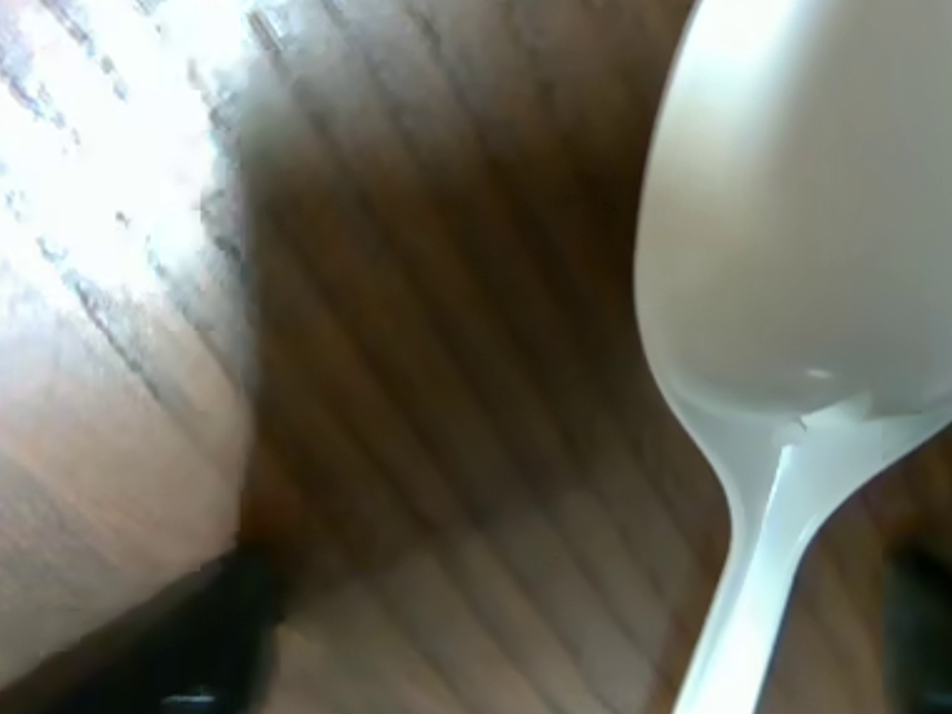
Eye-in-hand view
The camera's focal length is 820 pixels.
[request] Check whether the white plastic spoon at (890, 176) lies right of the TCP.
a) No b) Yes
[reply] b
